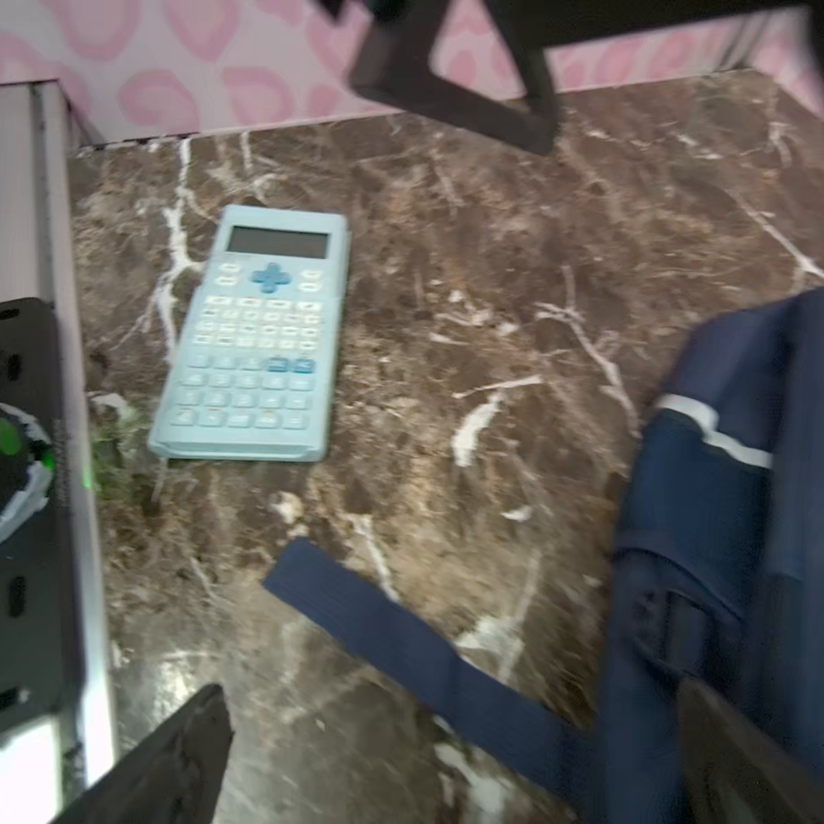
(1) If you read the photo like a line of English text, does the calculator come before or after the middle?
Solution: before
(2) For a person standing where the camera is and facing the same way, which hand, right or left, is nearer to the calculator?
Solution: left
